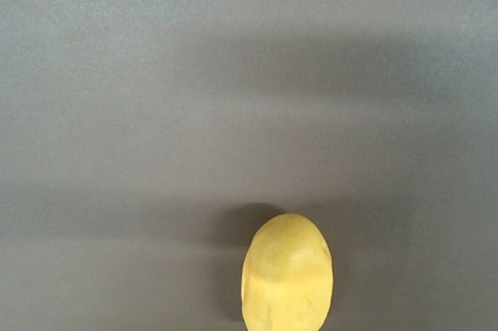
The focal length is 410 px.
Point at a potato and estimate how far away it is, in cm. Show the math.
Position in the image: (287, 283)
Opposite edges: (241, 285), (333, 285)
Apparent span = 333 - 241 = 92 px
True span ≈ 5.1 cm
Depth = focal length * true span / apparent span = 410 * 5.1 / 92 = 22.7 cm
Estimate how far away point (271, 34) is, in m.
0.222
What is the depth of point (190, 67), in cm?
22.7
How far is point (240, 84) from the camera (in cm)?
23.1
